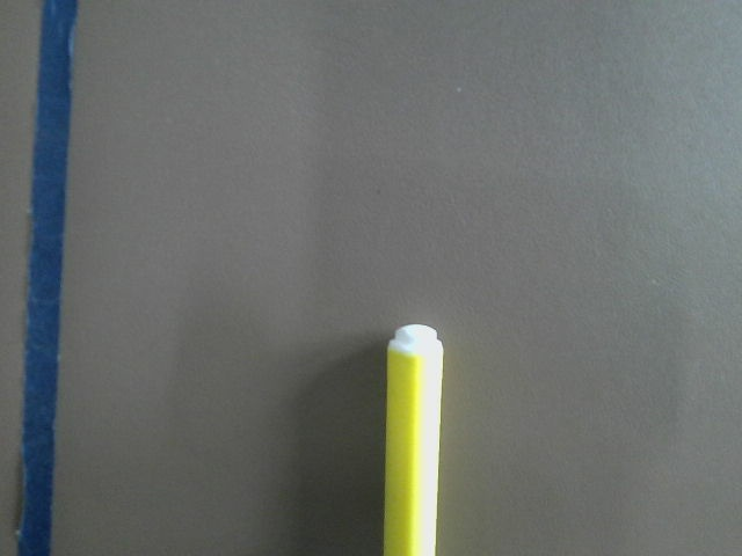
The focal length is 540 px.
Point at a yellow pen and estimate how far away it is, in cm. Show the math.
Location: (415, 348)
Edges: (387, 439), (439, 440)
Size in the image = √((439 - 387)² + (440 - 439)²) = 52 px
Physical size ≈ 1.5 cm
Distance = focal length · physical size / size in the image = 540 · 1.5 / 52 = 15.6 cm
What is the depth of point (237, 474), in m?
0.165
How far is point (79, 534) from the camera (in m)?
0.165
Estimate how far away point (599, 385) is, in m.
0.167
